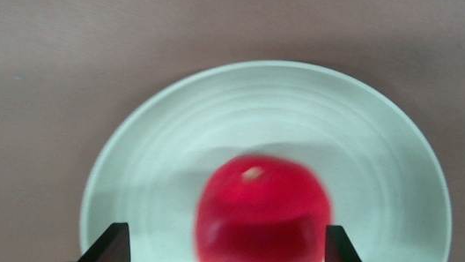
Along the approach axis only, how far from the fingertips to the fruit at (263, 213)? 28 millimeters
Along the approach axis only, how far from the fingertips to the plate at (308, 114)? 56 millimeters
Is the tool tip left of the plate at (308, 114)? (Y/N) Y
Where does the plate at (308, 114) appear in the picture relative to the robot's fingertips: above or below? above
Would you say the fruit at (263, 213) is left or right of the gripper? right
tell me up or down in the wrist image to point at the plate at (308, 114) up
